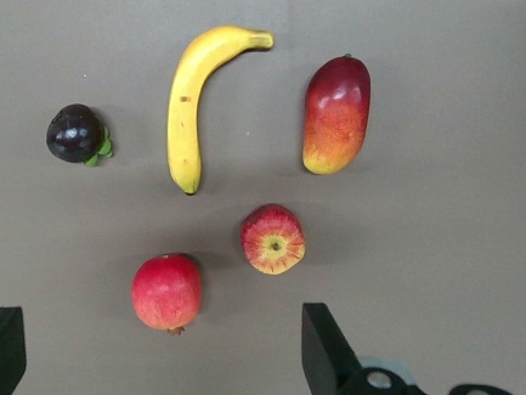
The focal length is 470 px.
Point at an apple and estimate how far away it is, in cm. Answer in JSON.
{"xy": [271, 232], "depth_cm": 47.5}
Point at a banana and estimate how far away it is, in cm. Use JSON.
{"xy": [220, 44], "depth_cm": 47.7}
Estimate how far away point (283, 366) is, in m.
0.557
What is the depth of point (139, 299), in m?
0.491
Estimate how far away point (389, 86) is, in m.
0.498
